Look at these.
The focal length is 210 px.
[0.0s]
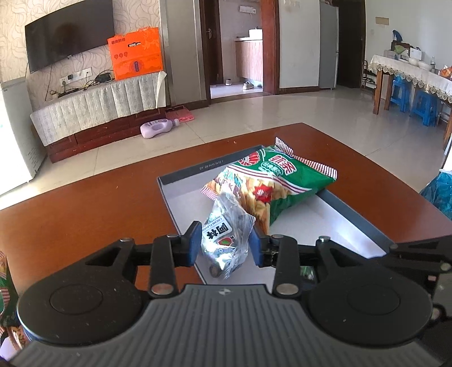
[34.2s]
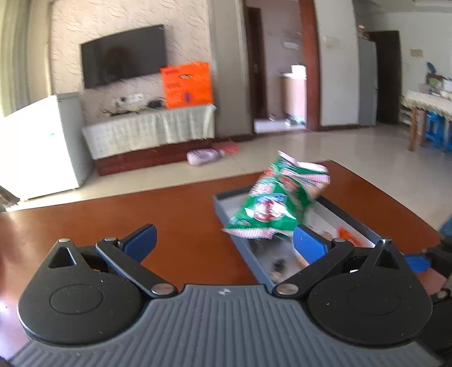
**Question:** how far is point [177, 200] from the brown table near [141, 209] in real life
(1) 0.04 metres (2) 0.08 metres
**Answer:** (2)

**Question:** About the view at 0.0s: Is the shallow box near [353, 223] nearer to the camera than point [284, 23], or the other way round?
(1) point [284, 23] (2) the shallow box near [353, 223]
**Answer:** (2)

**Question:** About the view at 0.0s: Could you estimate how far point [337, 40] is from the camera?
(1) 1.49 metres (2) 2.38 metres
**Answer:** (2)

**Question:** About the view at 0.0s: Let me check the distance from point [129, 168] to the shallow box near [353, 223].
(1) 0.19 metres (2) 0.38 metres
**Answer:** (2)

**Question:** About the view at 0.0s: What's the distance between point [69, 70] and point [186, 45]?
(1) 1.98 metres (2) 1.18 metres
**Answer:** (2)

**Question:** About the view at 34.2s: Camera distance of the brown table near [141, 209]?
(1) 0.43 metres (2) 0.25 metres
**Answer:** (1)

